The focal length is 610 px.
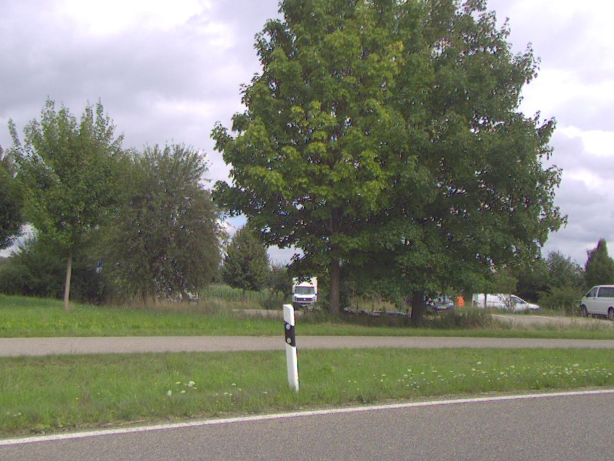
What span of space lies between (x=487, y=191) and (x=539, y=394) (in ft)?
39.8

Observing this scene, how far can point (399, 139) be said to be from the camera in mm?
16684

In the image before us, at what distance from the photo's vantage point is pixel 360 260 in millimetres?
21633

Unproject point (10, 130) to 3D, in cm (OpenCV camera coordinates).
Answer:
(-1018, -336, 1979)

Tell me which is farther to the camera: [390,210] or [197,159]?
[197,159]

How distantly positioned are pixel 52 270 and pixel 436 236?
2383 cm

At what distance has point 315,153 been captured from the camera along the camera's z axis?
17.6 meters

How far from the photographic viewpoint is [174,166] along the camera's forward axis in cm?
3038

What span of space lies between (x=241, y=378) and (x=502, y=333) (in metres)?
10.6

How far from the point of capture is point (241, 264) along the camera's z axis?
54.3 meters

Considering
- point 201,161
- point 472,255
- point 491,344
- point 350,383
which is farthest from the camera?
point 201,161

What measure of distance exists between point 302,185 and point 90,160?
7379 millimetres

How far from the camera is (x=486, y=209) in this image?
20968mm

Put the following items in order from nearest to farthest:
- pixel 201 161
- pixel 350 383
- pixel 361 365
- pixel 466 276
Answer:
pixel 350 383
pixel 361 365
pixel 466 276
pixel 201 161

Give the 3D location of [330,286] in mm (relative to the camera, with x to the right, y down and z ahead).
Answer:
(667, 1653, 19019)

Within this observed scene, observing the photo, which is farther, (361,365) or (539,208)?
(539,208)

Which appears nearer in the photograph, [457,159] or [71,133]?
[457,159]

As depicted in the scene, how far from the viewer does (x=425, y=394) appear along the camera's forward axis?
23.3ft

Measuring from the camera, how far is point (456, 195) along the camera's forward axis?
18.4 meters

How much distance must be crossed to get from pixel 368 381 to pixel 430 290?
13581 mm

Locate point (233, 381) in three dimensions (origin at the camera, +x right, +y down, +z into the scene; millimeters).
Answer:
(-929, 1831, 7543)

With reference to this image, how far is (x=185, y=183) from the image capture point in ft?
96.1

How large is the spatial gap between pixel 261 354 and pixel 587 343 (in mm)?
8161
